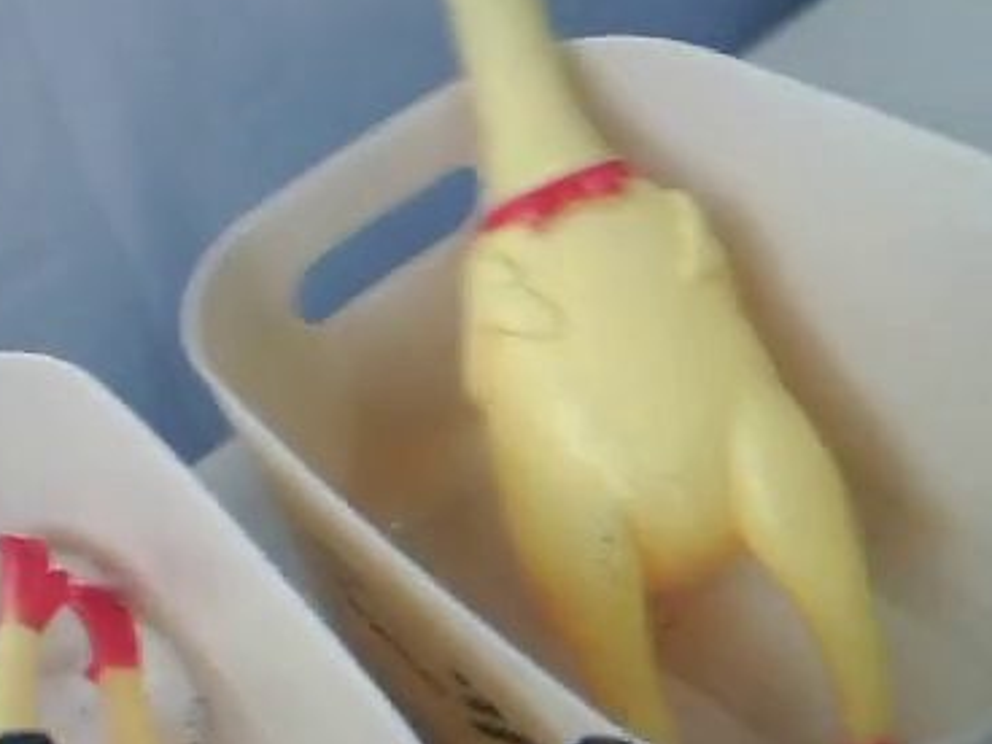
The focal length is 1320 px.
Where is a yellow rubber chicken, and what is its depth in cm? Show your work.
Location: (656, 451)
Edges: (478, 403), (729, 278)
Apparent size = √((729 − 478)² + (403 − 278)²) = 280 px
Physical size ≈ 7.8 cm
Distance from the camera = focal length × physical size / apparent size = 1320 × 7.8 / 280 = 36.8 cm
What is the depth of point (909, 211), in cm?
34.1
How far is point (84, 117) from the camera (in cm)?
55.6
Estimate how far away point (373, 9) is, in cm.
61.7
